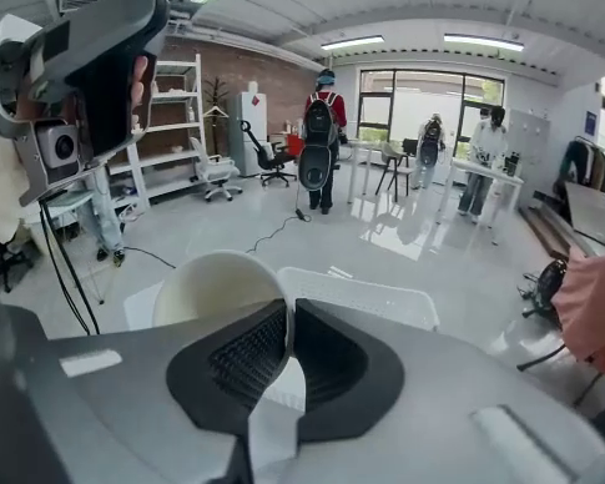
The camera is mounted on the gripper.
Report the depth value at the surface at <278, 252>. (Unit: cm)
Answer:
I'd estimate 156.6 centimetres.
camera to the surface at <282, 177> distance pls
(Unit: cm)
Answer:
I'd estimate 303.7 centimetres.
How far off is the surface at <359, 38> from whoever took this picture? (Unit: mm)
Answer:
I'd say 1964 millimetres.
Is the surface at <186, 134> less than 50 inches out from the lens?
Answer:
no
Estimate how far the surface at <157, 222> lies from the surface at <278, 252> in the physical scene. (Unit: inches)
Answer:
57.9 inches or so.
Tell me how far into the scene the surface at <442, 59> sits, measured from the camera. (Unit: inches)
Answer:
The surface at <442, 59> sits about 90.1 inches away.
